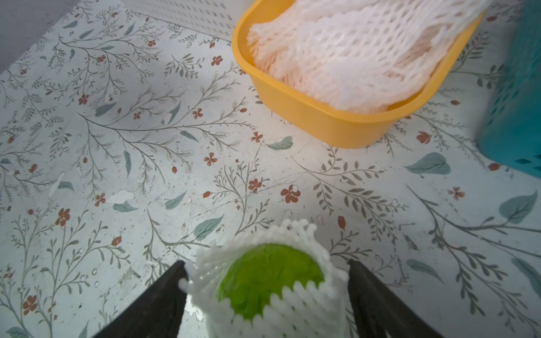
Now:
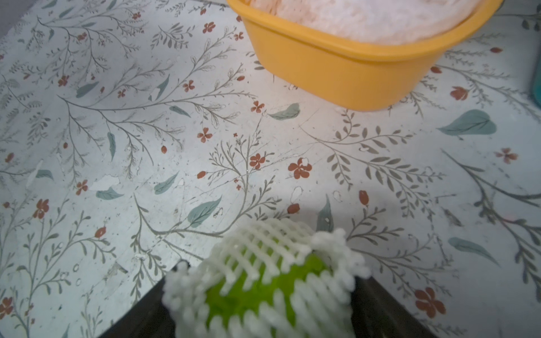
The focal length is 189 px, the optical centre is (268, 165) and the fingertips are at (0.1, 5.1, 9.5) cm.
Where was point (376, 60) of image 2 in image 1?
[348, 123]
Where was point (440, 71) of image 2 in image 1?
[410, 117]
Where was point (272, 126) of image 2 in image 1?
[269, 155]
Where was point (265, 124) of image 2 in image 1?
[263, 153]
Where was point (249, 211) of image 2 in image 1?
[247, 229]
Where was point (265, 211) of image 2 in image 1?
[260, 229]
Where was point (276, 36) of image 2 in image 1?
[274, 90]
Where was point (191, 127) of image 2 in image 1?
[198, 151]
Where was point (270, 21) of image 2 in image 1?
[269, 82]
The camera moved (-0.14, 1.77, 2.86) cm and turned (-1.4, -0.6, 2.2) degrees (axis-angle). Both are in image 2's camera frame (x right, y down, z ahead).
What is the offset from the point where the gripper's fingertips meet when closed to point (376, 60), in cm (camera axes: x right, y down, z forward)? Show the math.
Same point in image 1: (348, 123)
Lens distortion: small
Without the rotation = (348, 123) rotated by (1.4, 0.6, -2.2) degrees = (349, 115)
Parallax in y = 115 - 60 = 55 px
Pixels from centre = 115 - 165 = -50 px
Depth = (focal length · move down - pixels from centre · move ahead) / parallax = (189 · 1.77 - (-50) · 2.86) / 55 = (334.53 - (-143)) / 55 = 477.53 / 55 = 8.7 cm
Right of the camera ≈ 5.0 cm
Down from the camera ≈ -4.5 cm
From the fingertips = (right, down, depth) - fingertips = (5.0, -4.5, 8.7) - (0.1, 5.1, 9.5) = (4.9, -9.6, -0.8) cm
Would closing now pinch that exact spot? no
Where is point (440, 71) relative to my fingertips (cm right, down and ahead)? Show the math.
Same point in image 1: (410, 117)
Lens distortion: small
Without the rotation = (410, 117) rotated by (1.4, 0.6, -2.2) degrees = (412, 106)
Parallax in y = 106 - 71 = 35 px
Pixels from centre = 106 - 165 = -59 px
Depth = (focal length · move down - pixels from centre · move ahead) / parallax = (189 · 1.77 - (-59) · 2.86) / 35 = (334.53 - (-168.74)) / 35 = 503.27 / 35 = 14.4 cm
Right of the camera ≈ 13.2 cm
Down from the camera ≈ -6.7 cm
From the fingertips = (right, down, depth) - fingertips = (13.2, -6.7, 14.4) - (0.1, 5.1, 9.5) = (13.1, -11.8, 4.9) cm
Would closing now pinch that exact spot? no
